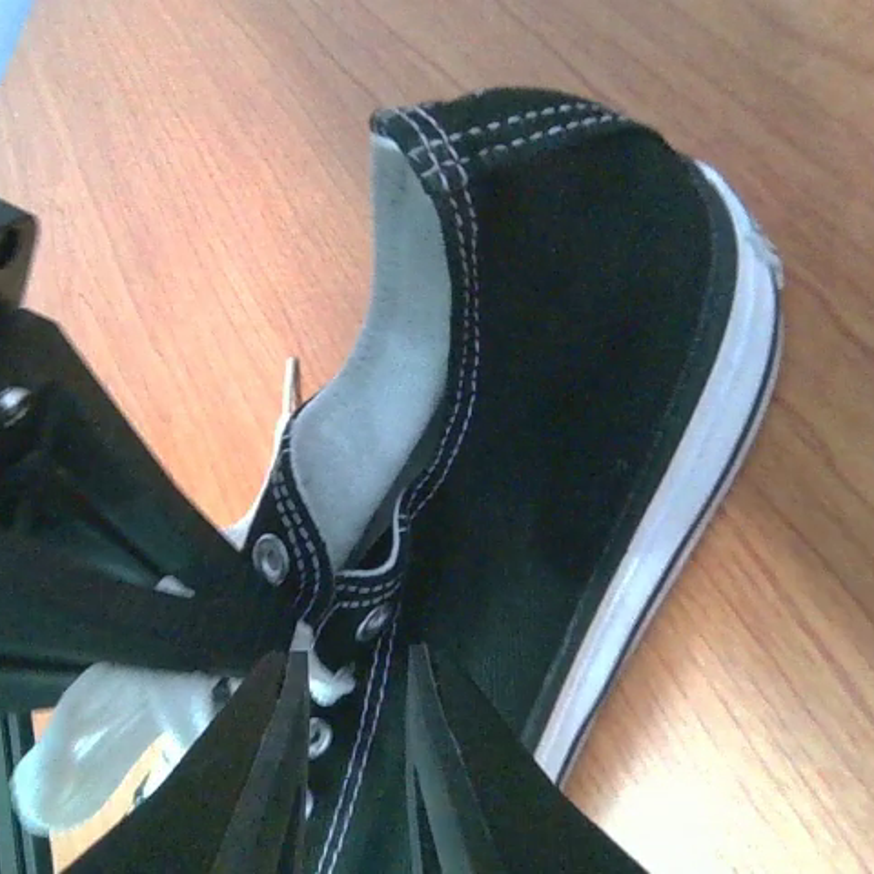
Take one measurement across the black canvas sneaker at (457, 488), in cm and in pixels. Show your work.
Physical size ≈ 7.9 cm
Edges: (281, 428), (682, 565)
Size in the image = sqrt((682 - 281)^2 + (565 - 428)^2) = 424 px
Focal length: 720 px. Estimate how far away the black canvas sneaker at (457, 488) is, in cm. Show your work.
Depth = focal length * physical size / size in the image = 720 * 7.9 / 424 = 13.4 cm
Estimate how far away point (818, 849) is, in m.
0.112
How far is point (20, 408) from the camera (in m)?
0.124
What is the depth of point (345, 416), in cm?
13.7
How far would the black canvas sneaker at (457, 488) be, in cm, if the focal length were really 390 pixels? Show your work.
Depth = focal length * physical size / size in the image = 390 * 7.9 / 424 = 7.3 cm
